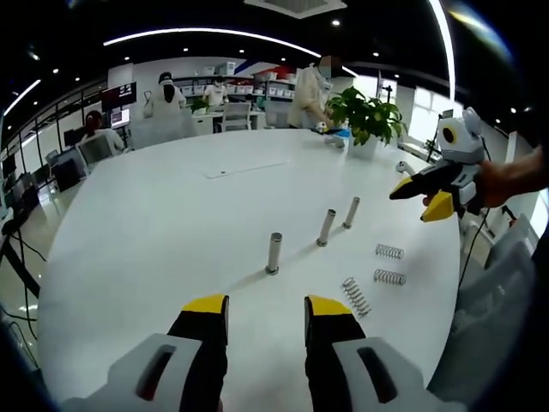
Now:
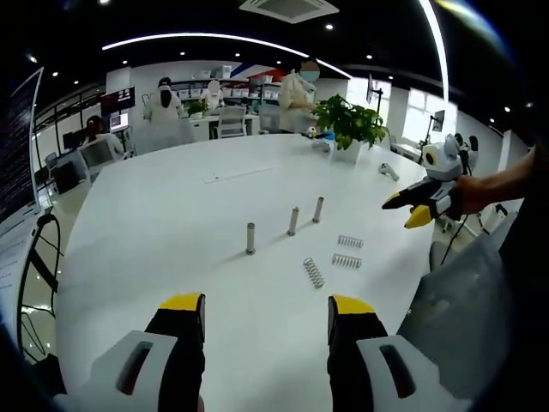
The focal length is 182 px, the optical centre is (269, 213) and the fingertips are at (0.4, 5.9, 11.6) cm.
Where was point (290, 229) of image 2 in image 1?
[320, 237]
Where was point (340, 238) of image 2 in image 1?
[379, 247]
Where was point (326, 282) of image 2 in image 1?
[372, 308]
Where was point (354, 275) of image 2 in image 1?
[398, 294]
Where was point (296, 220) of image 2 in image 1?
[330, 225]
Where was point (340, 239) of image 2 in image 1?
[379, 248]
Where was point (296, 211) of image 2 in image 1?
[332, 214]
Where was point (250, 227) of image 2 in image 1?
[275, 239]
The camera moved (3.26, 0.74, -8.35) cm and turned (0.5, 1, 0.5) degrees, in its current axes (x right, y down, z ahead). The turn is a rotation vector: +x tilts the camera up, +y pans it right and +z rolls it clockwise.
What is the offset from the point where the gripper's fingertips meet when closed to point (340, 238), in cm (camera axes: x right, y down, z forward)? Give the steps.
Match in image 1: (379, 247)
Lens distortion: too large to triangulate
Depth by eye ≈ 34.6 cm
Right of the camera ≈ 14.5 cm
Down from the camera ≈ 5.1 cm
Offset = (right, down, depth) − fingertips = (14.5, 5.1, 34.6) − (0.4, 5.9, 11.6) = (14.1, -0.8, 23.0) cm
If I closed now, would that point be between the fingertips? no
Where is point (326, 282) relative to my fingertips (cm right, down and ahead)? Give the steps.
Match in image 1: (372, 308)
Lens distortion: too large to triangulate
Depth by eye ≈ 26.1 cm
Right of the camera ≈ 9.0 cm
Down from the camera ≈ 10.8 cm
Offset = (right, down, depth) − fingertips = (9.0, 10.8, 26.1) − (0.4, 5.9, 11.6) = (8.6, 4.9, 14.5) cm
If I closed now, would that point be between the fingertips? no
